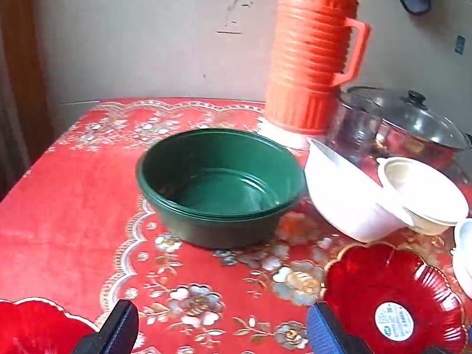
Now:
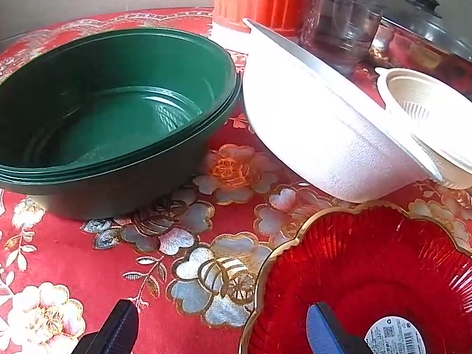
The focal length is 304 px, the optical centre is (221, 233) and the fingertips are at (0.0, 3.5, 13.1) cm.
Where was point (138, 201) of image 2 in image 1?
[246, 242]
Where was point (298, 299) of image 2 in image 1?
[339, 291]
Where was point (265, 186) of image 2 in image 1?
[314, 236]
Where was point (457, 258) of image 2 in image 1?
[428, 272]
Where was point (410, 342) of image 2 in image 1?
[403, 316]
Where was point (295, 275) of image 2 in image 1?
[336, 280]
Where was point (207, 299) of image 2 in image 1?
[292, 291]
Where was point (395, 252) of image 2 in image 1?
[390, 269]
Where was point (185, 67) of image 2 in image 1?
[268, 163]
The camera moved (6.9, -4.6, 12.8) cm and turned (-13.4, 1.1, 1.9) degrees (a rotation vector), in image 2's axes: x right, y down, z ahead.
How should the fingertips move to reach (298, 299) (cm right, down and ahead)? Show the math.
In image 1: (339, 291)
Lens distortion: small
Corrected for the turn = (339, 291) rotated by (13.4, -1.1, -1.9) degrees = (331, 215)
Disparity in y = 215 - 299 = -84 px
Pixels from centre = 215 - 233 = -18 px
Depth = (focal length × move down - pixels from centre × move ahead) / disparity = (304 × (-4.6) - (-18) × 12.8) / (-84) = (-1398.4 - (-230.4)) / (-84) = -1168 / (-84) = 13.9 cm
Right of the camera = (x - centre x) × depth / focal length = (298 - 221) × 13.9 / 304 = 3.5 cm
Down from the camera = (y - centre y) × depth / focal length = (299 - 233) × 13.9 / 304 = 3.0 cm
From the fingertips = (right, down, depth) - fingertips = (3.5, 3.0, 13.9) - (0.0, 3.5, 13.1) = (3.5, -0.5, 0.8) cm
Would closing now pinch that exact spot? maybe
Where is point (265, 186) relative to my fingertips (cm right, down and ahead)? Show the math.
In image 1: (314, 236)
Lens distortion: too large to triangulate
Depth ≈ 19.5 cm
Right of the camera = (x - centre x) × depth / focal length = (265 - 221) × 19.5 / 304 = 2.8 cm
Down from the camera = (y - centre y) × depth / focal length = (186 - 233) × 19.5 / 304 = -3.0 cm
From the fingertips = (right, down, depth) - fingertips = (2.8, -3.0, 19.5) - (0.0, 3.5, 13.1) = (2.8, -6.5, 6.4) cm
Would closing now pinch that exact spot? no
